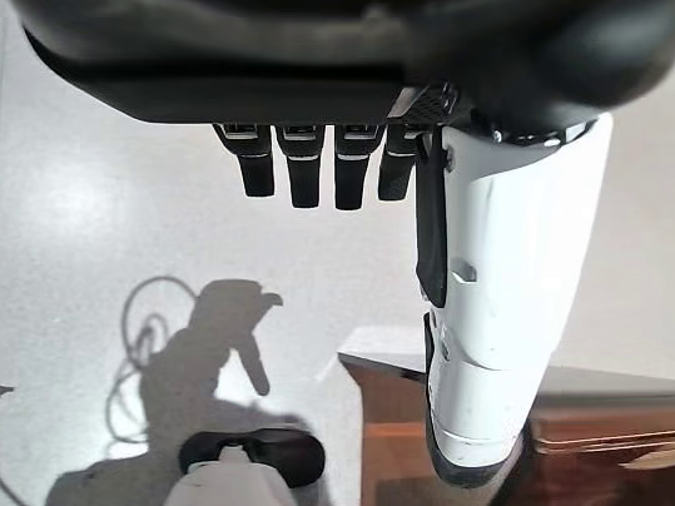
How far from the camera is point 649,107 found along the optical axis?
44.42 inches

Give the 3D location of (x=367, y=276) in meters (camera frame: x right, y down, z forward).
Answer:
(0.049, 0.038, 0.670)

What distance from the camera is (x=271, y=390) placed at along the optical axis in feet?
1.830

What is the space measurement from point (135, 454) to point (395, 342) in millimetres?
377

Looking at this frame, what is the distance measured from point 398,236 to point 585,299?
41.8 cm

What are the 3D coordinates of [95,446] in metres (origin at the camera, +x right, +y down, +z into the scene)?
(-0.281, 0.224, 0.476)

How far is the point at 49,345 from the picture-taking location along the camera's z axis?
493mm

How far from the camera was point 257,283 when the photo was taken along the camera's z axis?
0.601 metres

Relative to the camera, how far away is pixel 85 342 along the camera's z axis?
50.6cm

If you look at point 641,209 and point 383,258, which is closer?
point 383,258

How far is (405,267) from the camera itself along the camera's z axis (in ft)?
2.298

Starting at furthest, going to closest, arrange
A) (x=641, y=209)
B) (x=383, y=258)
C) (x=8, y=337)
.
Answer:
(x=641, y=209)
(x=383, y=258)
(x=8, y=337)

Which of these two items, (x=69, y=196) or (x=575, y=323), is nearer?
(x=69, y=196)

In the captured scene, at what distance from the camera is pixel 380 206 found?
0.727 meters

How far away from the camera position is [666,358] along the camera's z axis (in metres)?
0.839

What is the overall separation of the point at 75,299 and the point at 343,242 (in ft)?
1.274

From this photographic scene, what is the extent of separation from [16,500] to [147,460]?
0.427 feet

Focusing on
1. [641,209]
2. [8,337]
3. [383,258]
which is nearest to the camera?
[8,337]

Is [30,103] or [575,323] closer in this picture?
[30,103]

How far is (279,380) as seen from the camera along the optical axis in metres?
0.566

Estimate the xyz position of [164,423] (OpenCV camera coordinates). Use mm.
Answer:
(-212, 209, 505)

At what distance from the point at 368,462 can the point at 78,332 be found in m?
0.416
